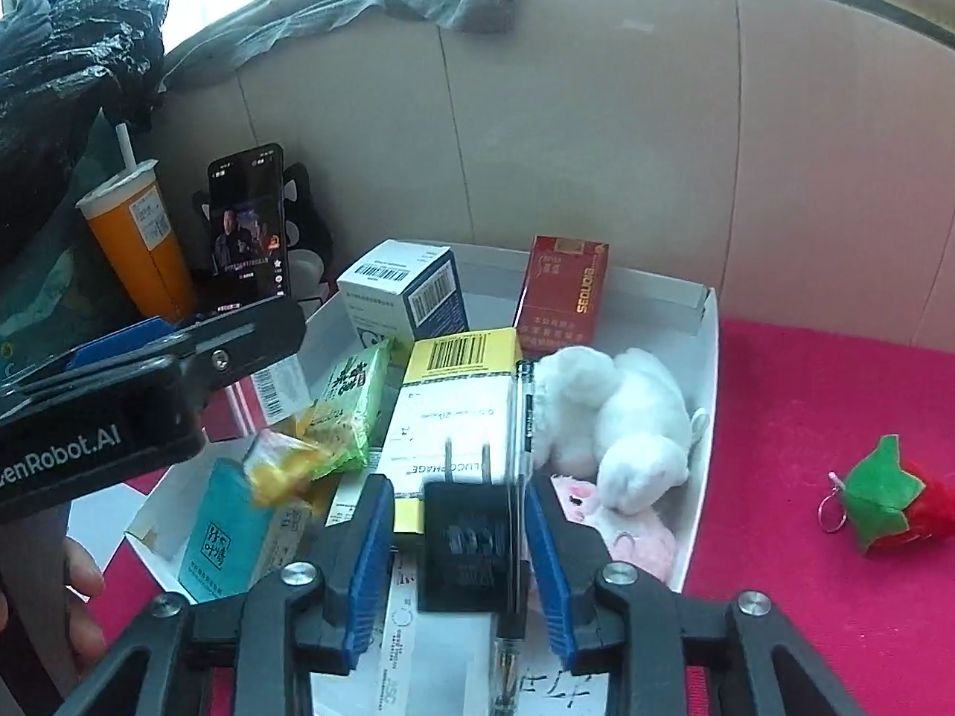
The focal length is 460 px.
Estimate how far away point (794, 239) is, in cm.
25.1
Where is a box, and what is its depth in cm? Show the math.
Pixel: (565, 271)
Opposite edges: (521, 291), (599, 305)
Span in the image = √((599 − 521)² + (305 − 291)²) = 79 px
Physical span ≈ 5.1 cm
Distance from the camera = focal length × physical span / span in the image = 460 × 5.1 / 79 = 29.7 cm
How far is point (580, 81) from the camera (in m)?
0.246
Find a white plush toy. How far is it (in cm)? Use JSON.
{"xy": [614, 422], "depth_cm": 18.7}
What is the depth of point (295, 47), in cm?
28.3
